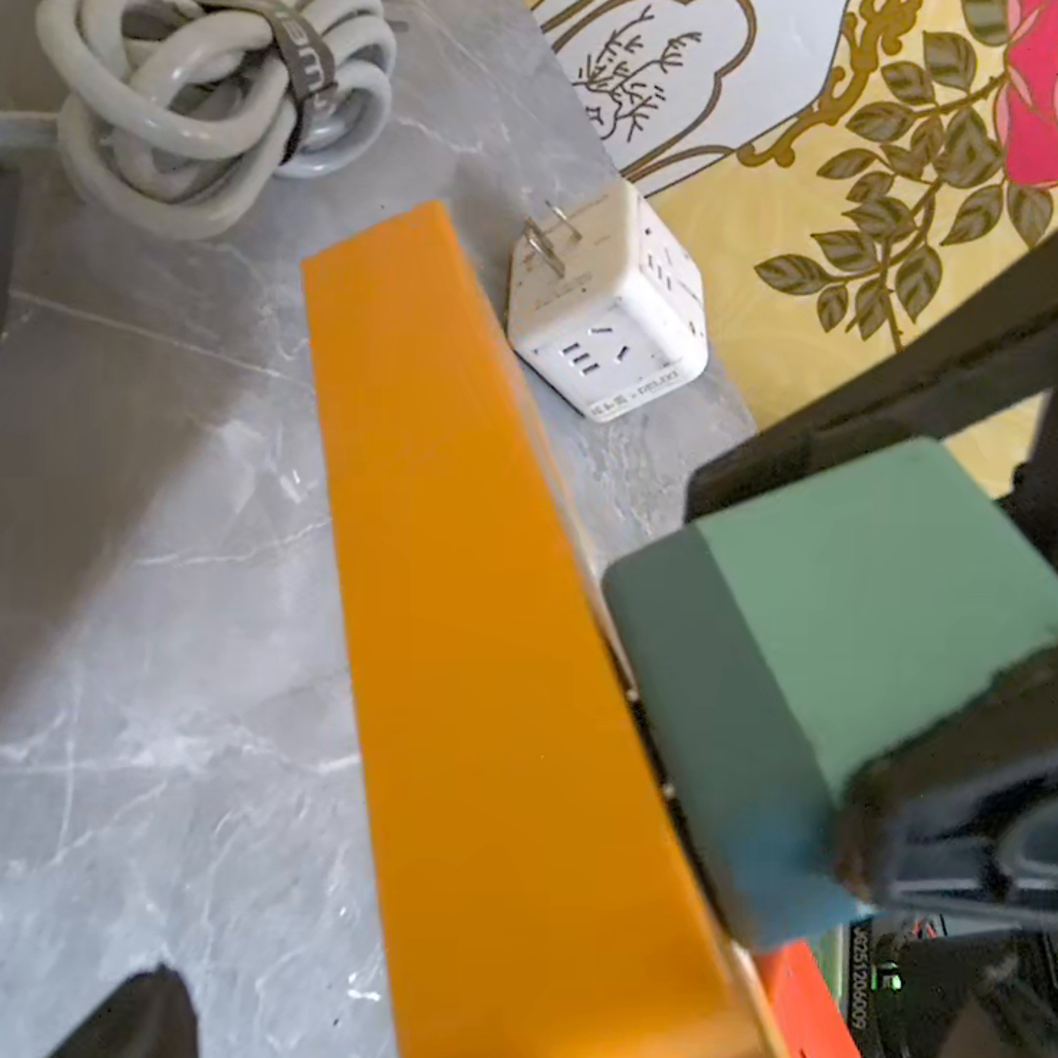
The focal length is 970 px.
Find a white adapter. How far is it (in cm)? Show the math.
Location: (602, 321)
Opposite edges: (558, 216), (653, 399)
Apparent size = sqrt((653 - 558)^2 + (399 - 216)^2) = 206 px
Actual size ≈ 7.4 cm
Depth = focal length * actual size / apparent size = 970 * 7.4 / 206 = 34.8 cm
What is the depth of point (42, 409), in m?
0.200
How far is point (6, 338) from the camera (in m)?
0.198
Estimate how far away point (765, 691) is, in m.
0.092
